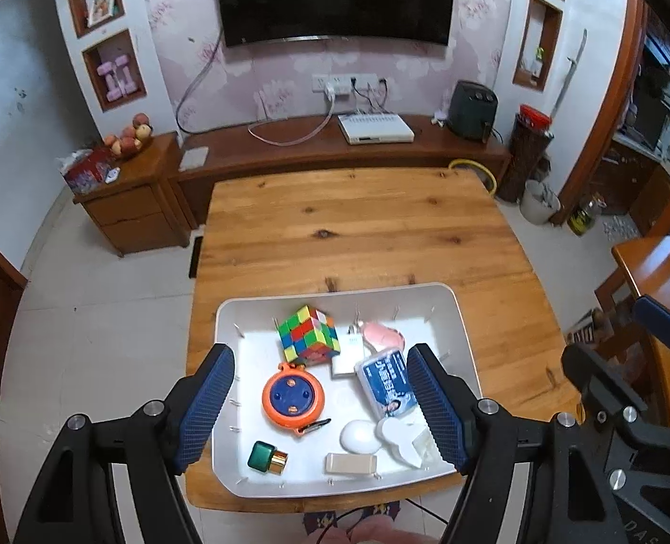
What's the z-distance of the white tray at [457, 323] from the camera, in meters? 0.354m
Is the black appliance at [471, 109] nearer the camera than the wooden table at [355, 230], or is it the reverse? the wooden table
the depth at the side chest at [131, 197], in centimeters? 101.5cm
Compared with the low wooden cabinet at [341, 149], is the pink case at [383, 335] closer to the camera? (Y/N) Y
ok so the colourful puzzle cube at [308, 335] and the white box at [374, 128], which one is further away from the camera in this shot the white box
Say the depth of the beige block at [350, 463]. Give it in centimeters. 28.6cm
